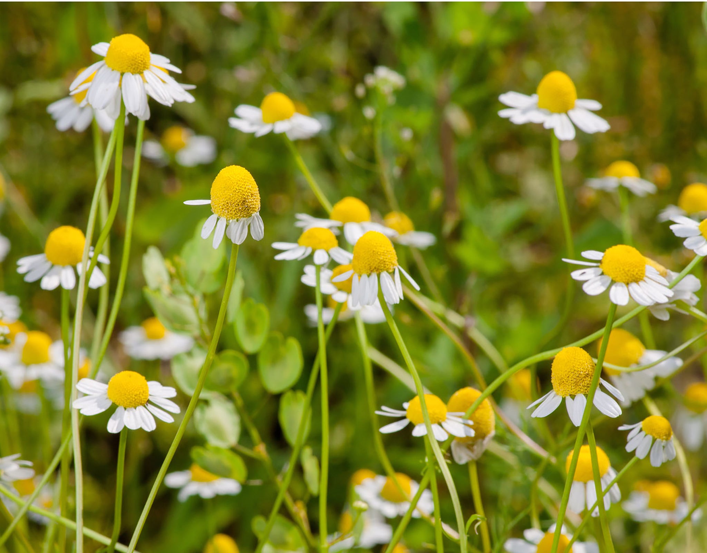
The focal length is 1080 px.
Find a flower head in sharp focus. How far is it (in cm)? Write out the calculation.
Position in the image: (129, 78)
Edges: (78, 74), (193, 96)
Apparent size = sqrt((193 - 78)^2 + (96 - 74)^2) = 117 px
Physical size: about 2.0 cm
Depth = focal length * physical size / apparent size = 1080 * 2.0 / 117 = 18.5 cm
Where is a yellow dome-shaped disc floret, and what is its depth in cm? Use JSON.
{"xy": [234, 194], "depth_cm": 16.6}
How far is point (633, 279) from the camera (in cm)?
17.6
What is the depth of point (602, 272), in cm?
18.2
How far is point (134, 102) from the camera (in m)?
0.18
